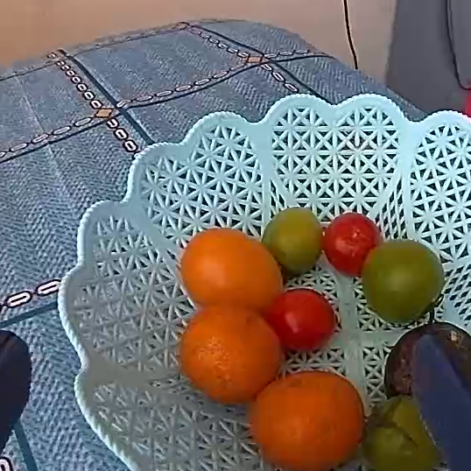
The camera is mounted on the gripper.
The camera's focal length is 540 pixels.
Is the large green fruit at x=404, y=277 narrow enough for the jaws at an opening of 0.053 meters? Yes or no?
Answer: Yes.
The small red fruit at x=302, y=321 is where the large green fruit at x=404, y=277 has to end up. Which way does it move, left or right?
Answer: Left.
